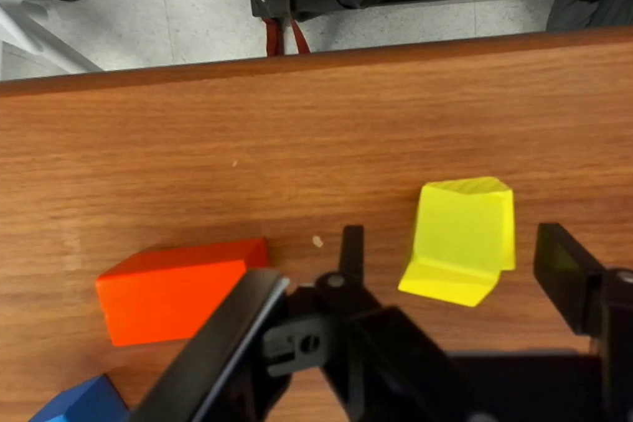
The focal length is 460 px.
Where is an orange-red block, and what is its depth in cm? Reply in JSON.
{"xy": [177, 295], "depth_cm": 17.6}
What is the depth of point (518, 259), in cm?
20.1
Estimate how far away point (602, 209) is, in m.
0.194
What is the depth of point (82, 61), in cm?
80.0
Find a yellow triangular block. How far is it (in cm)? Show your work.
Pixel: (460, 230)
Edges: (450, 303), (479, 177)
Size in the image = √((479 − 450)² + (303 − 177)²) = 129 px
True size ≈ 5.1 cm
Distance from the camera = focal length × true size ÷ size in the image = 460 × 5.1 ÷ 129 = 18.2 cm
